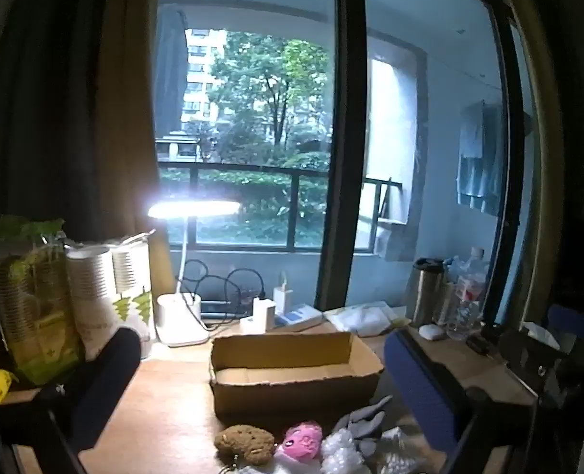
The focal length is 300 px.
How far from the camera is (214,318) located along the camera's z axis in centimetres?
64.8

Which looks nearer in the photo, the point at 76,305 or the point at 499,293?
the point at 76,305

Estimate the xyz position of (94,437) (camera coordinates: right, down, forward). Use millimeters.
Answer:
(-56, 59, 56)

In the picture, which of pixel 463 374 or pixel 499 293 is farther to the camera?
pixel 499 293

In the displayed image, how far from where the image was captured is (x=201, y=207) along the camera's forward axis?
44.7cm

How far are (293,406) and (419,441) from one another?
203 millimetres

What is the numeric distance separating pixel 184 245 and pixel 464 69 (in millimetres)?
1638

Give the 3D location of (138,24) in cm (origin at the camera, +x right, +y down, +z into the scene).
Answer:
(-27.0, -40.6, 38.5)

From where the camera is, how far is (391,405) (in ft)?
1.340

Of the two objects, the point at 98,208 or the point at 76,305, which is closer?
the point at 76,305

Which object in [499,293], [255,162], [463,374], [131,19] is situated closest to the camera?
[131,19]

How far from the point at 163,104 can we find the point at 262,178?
0.331m

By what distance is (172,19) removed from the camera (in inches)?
23.30

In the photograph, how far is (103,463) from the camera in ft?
0.701

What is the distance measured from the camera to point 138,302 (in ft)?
1.374

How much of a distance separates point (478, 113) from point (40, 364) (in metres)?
2.292

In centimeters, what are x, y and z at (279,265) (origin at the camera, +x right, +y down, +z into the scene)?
(-3.6, 8.0, 82.2)

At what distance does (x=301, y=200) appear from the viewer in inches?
31.77

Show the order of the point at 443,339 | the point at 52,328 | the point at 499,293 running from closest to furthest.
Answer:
the point at 52,328 → the point at 443,339 → the point at 499,293

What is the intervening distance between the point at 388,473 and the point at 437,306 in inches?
20.21

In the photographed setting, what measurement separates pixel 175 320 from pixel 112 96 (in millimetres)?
456

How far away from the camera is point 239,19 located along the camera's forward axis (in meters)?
0.649

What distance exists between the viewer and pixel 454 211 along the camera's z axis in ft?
6.490
